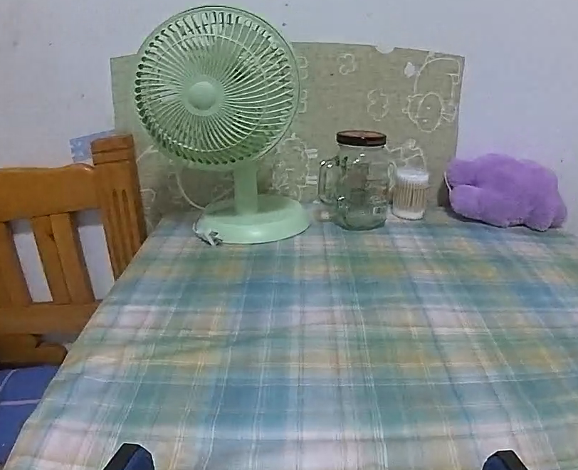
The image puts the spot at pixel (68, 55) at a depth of 67.0 cm.
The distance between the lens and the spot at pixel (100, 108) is 70.9 cm.
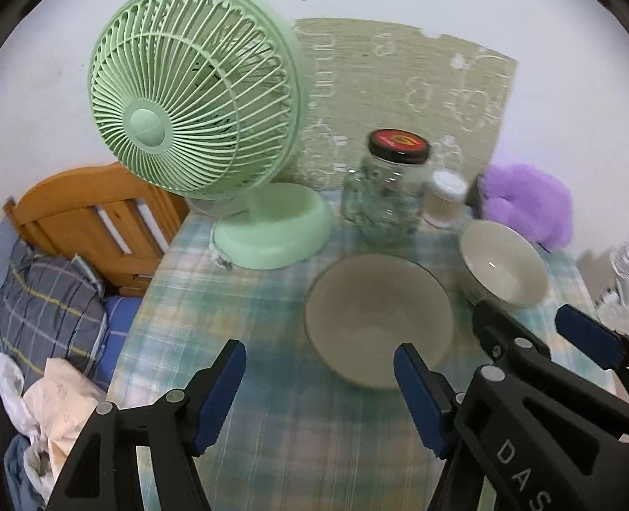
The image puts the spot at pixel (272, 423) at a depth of 20.1 cm.
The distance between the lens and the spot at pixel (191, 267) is 33.1 cm.
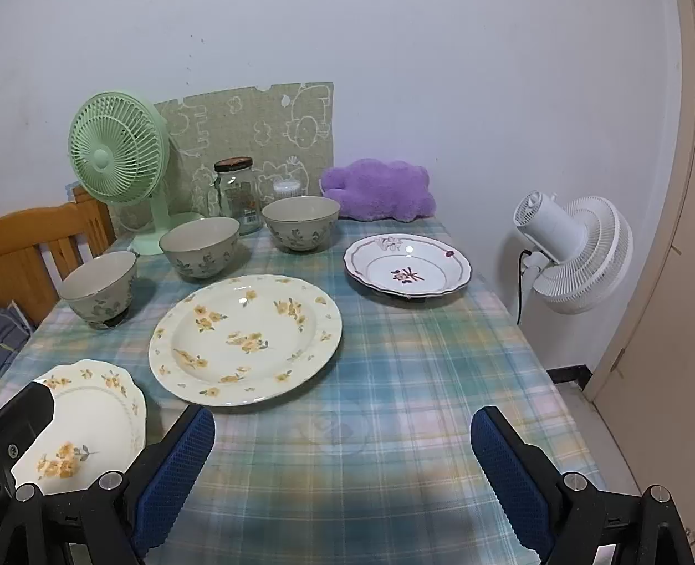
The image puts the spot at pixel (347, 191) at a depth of 66.4 cm.
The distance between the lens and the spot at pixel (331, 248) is 57.2 cm.
